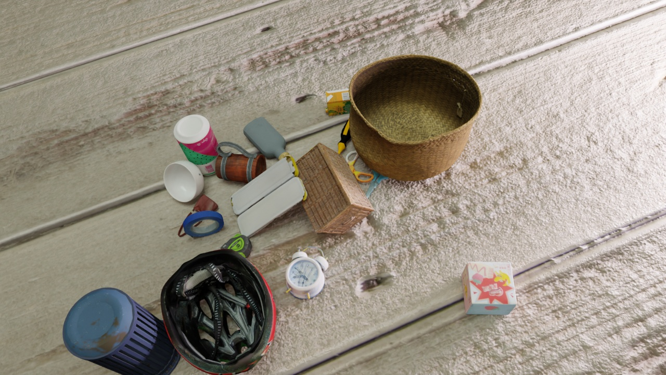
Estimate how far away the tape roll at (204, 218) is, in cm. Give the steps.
Endpoints: (182, 228), (223, 219)
Physical size ≈ 10.0 cm
Apparent size = √((223 − 182)² + (228 − 219)²) = 42 px
Focal length ≈ 480 px
Depth = focal length × physical size / apparent size = 480 × 10.0 / 42 = 114.3 cm
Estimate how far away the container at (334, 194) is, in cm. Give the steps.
Endpoints: (305, 153), (350, 229)
Physical size ≈ 20.9 cm
Apparent size = √((350 − 305)² + (229 − 153)²) = 88 px
Depth = focal length × physical size / apparent size = 480 × 20.9 / 88 = 114.0 cm
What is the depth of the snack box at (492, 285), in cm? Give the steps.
Endpoints: (463, 287), (515, 287)
Physical size ≈ 11.2 cm
Apparent size = 515 − 463 = 52 px
Depth = focal length × physical size / apparent size = 480 × 11.2 / 52 = 103.4 cm
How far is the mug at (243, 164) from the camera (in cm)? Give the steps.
Endpoints: (215, 162), (266, 162)
Physical size ≈ 12.9 cm
Apparent size = 266 − 215 = 51 px
Depth = focal length × physical size / apparent size = 480 × 12.9 / 51 = 121.4 cm
